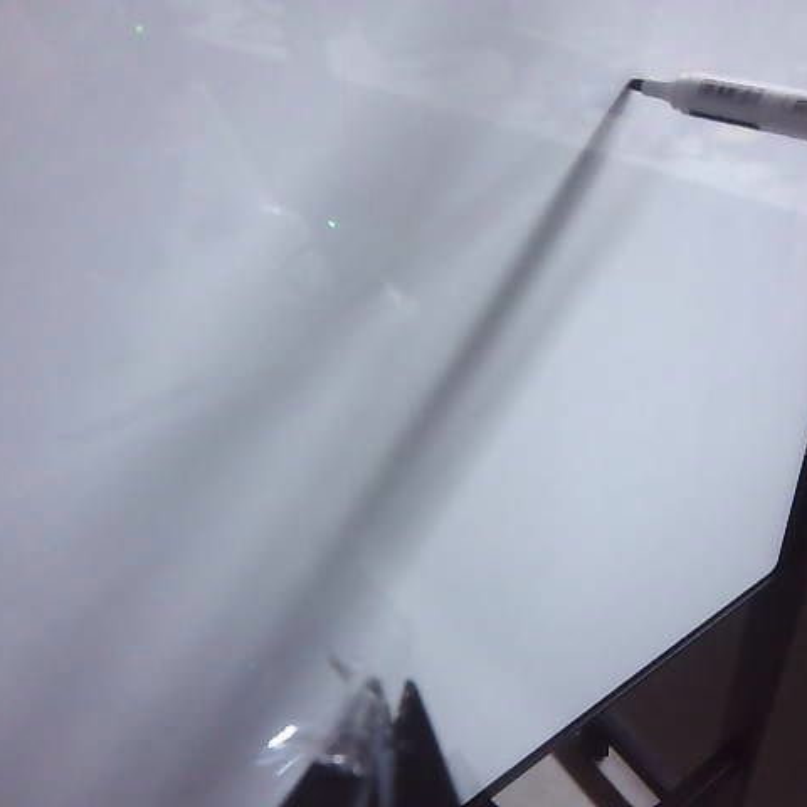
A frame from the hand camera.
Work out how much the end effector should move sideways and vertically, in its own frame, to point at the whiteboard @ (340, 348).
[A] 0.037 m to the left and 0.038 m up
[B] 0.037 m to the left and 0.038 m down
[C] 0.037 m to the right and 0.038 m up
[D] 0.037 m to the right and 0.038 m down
[B] 0.037 m to the left and 0.038 m down
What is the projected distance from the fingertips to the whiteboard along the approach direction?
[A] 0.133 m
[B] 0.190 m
[B] 0.190 m
